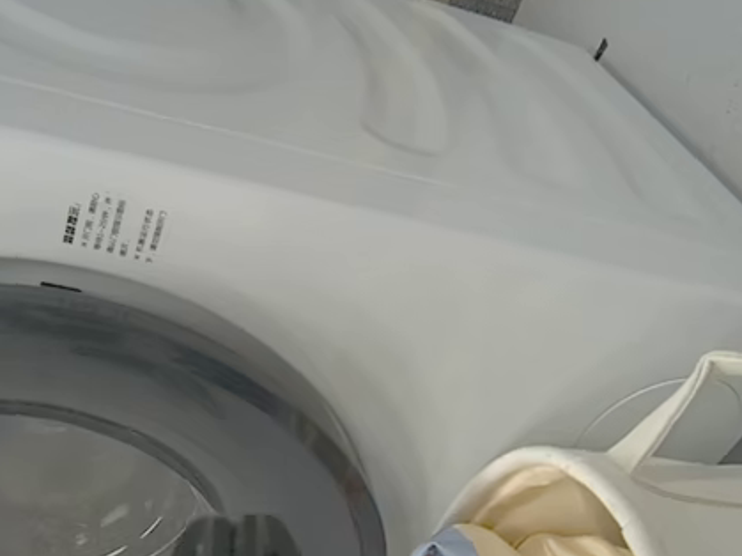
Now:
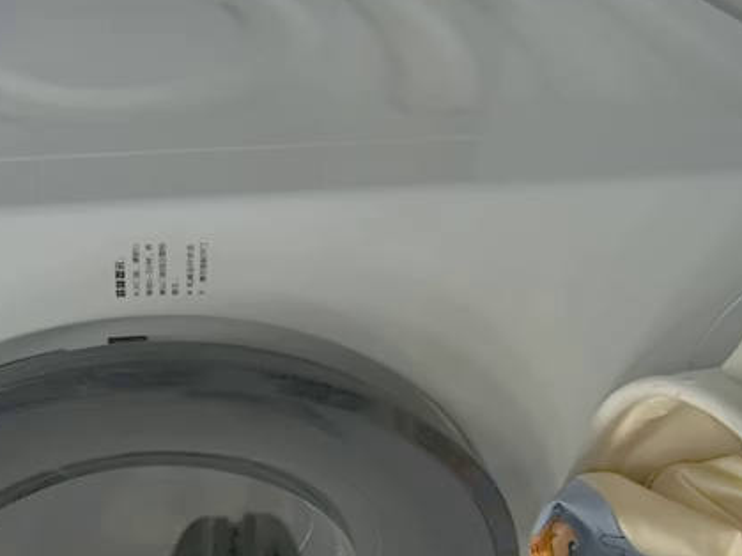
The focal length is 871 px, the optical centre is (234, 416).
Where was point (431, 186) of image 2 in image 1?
[389, 216]
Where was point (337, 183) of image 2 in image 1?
[302, 188]
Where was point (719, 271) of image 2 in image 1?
[622, 364]
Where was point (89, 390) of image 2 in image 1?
[10, 328]
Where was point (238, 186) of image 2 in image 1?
[207, 165]
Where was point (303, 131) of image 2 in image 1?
[279, 132]
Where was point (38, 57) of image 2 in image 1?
out of view
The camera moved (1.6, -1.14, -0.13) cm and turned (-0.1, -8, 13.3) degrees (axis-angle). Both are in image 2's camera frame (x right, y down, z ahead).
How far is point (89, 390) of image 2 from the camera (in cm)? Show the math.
Match in image 1: (10, 328)
Lens distortion: small
Corrected for the turn = (10, 328) rotated by (0.1, 8, -13.3) degrees = (121, 367)
Shift in x = 121 - 89 = 32 px
Pixels from centre = 121 - 234 = -113 px
Depth = (focal length * move right - pixels from centre * move ahead) / shift = (871 * 1.6 - (-113) * (-0.13)) / 32 = (1393.6 - 14.69) / 32 = 1378.91 / 32 = 43.1 cm
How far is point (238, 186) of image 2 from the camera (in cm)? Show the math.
Match in image 1: (207, 165)
Lens distortion: small
Corrected for the turn = (207, 165) rotated by (0.1, 8, -13.3) degrees = (270, 162)
Shift in x = 270 - 238 = 32 px
Pixels from centre = 270 - 234 = 36 px
Depth = (focal length * move right - pixels from centre * move ahead) / shift = (871 * 1.6 - 36 * (-0.13)) / 32 = (1393.6 - (-4.68)) / 32 = 1398.28 / 32 = 43.7 cm
